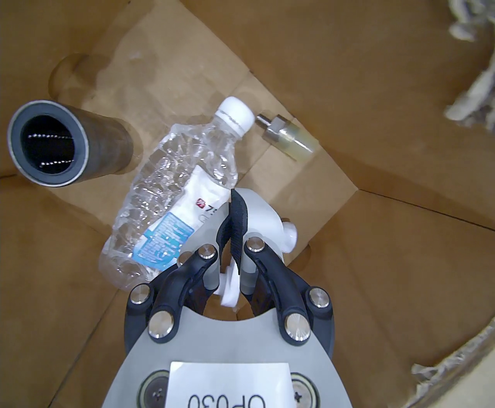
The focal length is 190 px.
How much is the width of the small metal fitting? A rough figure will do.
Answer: ~3 centimeters
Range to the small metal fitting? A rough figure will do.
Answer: ~16 centimeters
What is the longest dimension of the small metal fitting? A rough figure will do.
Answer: ~6 centimeters
